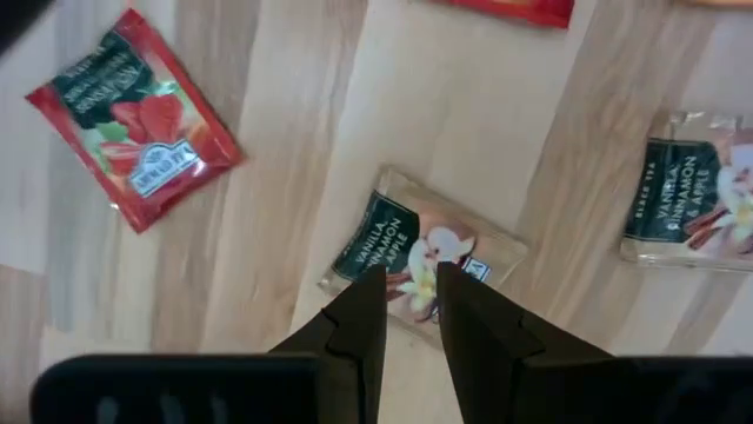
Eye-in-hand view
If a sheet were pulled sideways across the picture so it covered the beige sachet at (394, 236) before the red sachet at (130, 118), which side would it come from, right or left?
Right.
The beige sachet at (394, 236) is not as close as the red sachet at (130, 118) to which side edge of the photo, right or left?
Left.
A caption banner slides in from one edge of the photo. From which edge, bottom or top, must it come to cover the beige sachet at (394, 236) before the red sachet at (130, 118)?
Bottom.
